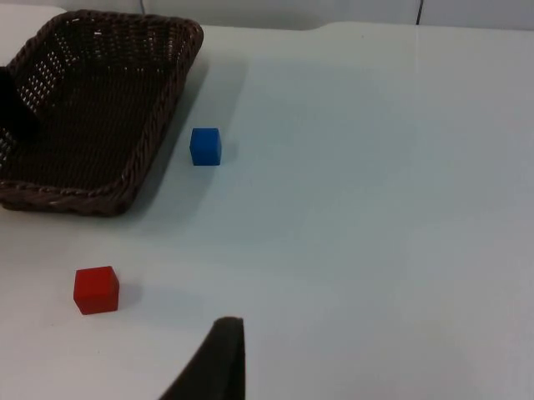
check: width of the small blue block near 206,146 < 0.58 inches? Answer yes or no.
no
Give your best guess for how wide the red block near 96,288 is. (Unit: inches) Reply in plain English.
For the red block near 96,288, the width is 1.4 inches.
Of the red block near 96,288 and the small blue block near 206,146, which lies nearer to the camera? Reply in plain English.
Of the red block near 96,288 and the small blue block near 206,146, the shallower in depth is the red block.
